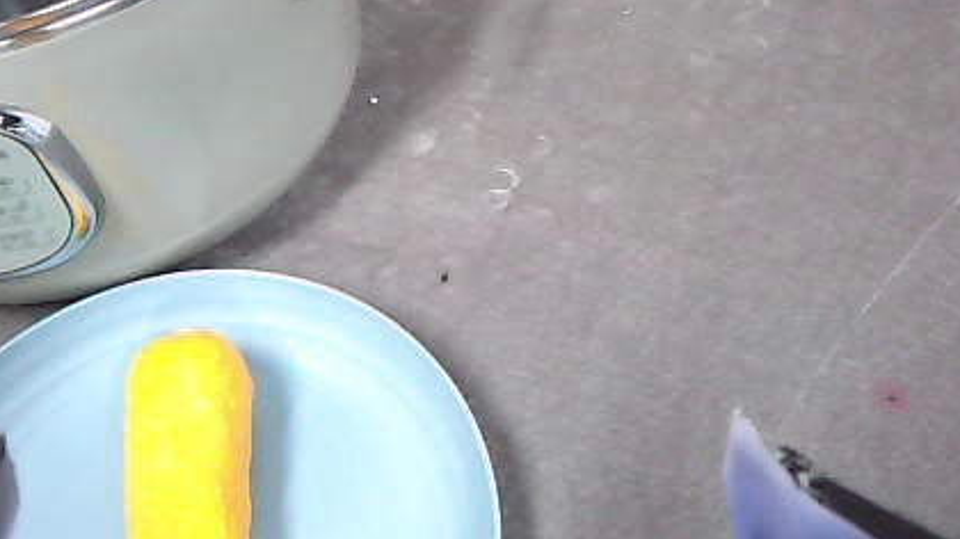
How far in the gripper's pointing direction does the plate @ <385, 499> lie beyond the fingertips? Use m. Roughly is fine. 0.17
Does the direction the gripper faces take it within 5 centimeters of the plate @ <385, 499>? no
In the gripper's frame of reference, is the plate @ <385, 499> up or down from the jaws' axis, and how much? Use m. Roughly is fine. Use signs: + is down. 0.12
